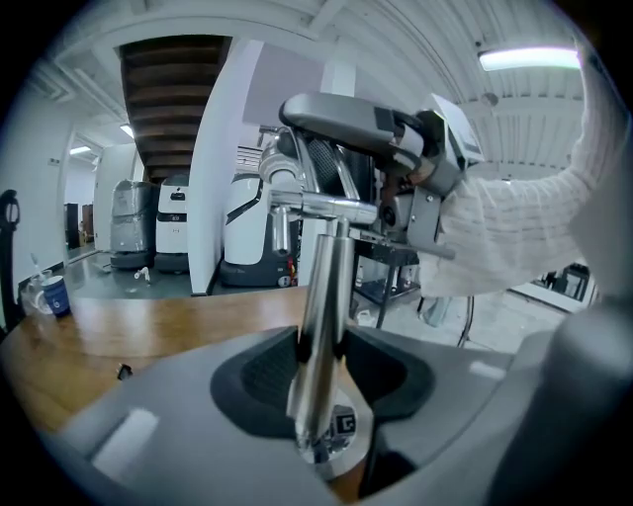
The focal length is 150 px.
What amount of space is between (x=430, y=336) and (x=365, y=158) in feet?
6.434

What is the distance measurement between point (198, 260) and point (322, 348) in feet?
3.803

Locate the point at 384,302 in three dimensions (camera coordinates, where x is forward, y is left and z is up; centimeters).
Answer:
(117.7, -55.2, -42.6)

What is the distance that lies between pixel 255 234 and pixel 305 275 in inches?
21.45

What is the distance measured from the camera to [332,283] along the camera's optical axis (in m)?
0.083

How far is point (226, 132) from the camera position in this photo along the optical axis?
1212 mm

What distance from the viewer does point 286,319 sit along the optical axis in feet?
1.111

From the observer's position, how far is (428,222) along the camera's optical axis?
0.108 metres

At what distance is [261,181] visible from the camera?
3.770 ft

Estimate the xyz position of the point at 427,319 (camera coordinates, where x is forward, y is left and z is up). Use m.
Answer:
(1.516, -1.340, -0.827)

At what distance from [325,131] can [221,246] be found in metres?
2.083

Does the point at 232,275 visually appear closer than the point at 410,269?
Yes

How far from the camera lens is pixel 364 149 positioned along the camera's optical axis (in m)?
0.093

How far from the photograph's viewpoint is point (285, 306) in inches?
15.52

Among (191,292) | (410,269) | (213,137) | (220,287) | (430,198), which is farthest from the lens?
(410,269)

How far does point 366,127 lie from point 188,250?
1200mm

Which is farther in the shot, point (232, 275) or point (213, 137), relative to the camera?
point (232, 275)

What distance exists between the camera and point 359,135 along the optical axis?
0.263 feet

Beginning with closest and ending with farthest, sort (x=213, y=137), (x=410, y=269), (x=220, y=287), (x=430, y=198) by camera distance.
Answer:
(x=430, y=198) → (x=213, y=137) → (x=220, y=287) → (x=410, y=269)

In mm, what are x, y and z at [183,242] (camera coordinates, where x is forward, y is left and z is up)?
(1249, 1434, 111)

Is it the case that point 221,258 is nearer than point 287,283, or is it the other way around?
point 287,283

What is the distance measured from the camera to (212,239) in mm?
1226

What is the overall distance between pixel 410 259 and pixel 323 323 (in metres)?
1.435
